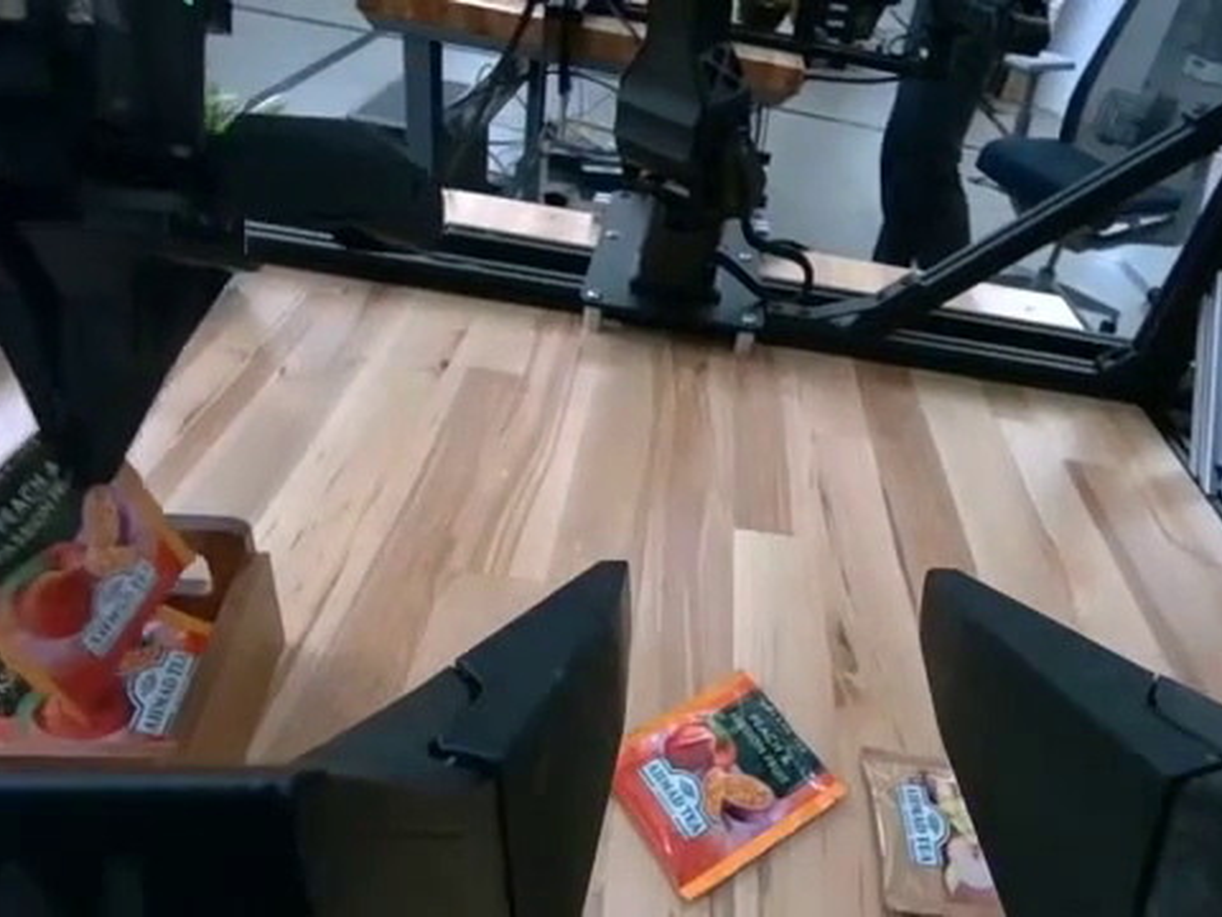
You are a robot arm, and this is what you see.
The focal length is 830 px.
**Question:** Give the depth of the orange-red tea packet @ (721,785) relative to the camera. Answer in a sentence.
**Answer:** The camera is separated from the orange-red tea packet @ (721,785) by 307 mm.

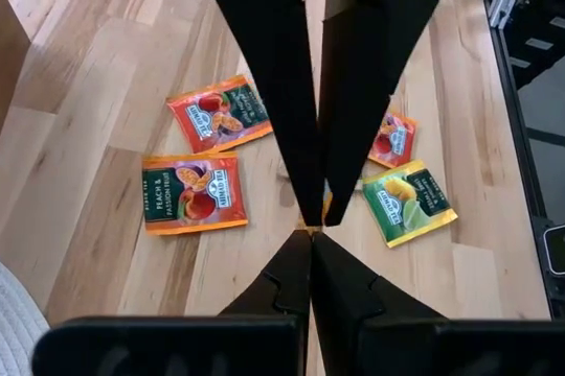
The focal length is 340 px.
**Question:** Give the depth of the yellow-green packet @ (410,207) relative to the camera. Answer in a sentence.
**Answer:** The camera is separated from the yellow-green packet @ (410,207) by 304 mm.

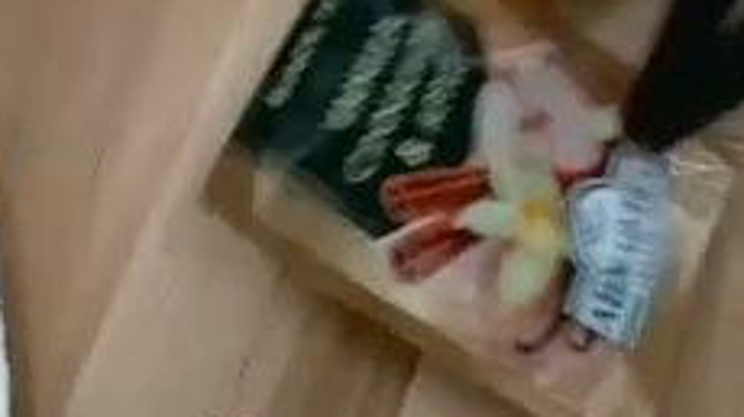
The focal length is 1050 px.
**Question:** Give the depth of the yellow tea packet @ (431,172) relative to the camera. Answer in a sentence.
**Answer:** The camera is separated from the yellow tea packet @ (431,172) by 155 mm.

